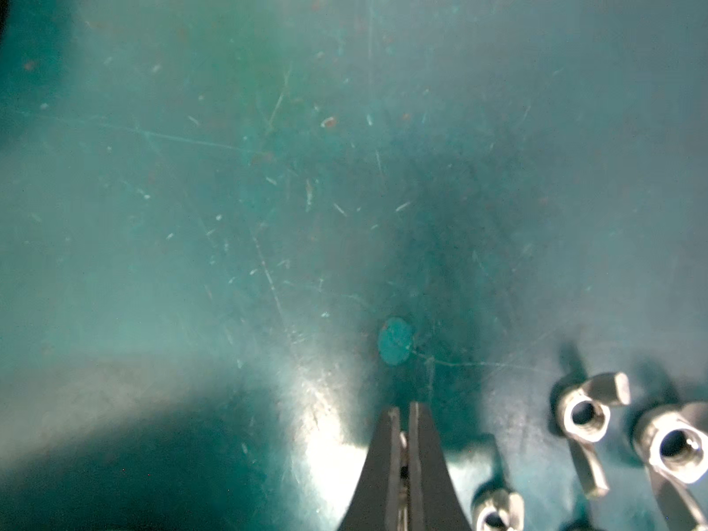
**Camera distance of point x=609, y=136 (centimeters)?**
about 9.1 centimeters

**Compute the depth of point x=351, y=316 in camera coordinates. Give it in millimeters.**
about 106 millimeters

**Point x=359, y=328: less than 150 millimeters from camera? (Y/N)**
Y

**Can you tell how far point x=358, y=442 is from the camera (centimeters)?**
about 10.6 centimeters

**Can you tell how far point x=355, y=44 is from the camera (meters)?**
about 0.104 meters

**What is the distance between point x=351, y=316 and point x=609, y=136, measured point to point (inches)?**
about 4.1 inches

